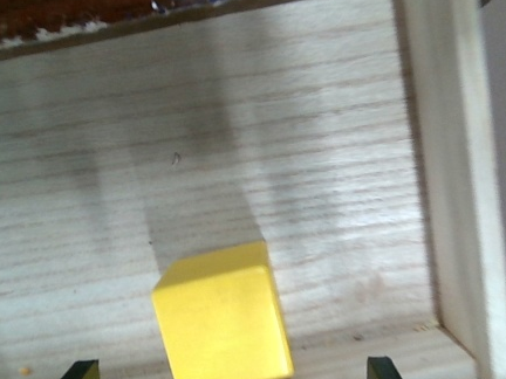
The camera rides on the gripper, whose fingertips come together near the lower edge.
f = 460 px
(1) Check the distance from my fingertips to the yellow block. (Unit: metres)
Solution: 0.028 metres
